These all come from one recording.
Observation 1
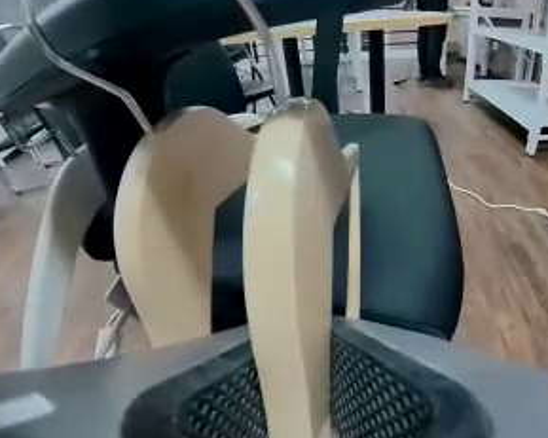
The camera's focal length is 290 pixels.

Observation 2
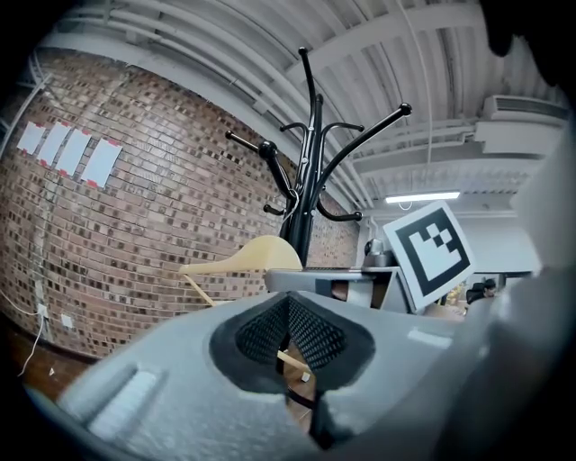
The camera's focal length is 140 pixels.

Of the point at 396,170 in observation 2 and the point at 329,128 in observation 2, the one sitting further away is the point at 396,170 in observation 2.
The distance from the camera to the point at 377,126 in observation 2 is 6.6 inches.
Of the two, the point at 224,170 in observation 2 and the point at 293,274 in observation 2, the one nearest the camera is the point at 293,274 in observation 2.
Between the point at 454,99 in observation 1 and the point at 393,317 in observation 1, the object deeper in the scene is the point at 454,99 in observation 1.
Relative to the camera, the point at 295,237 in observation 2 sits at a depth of 8.9 inches.
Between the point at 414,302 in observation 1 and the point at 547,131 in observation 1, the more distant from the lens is the point at 547,131 in observation 1.
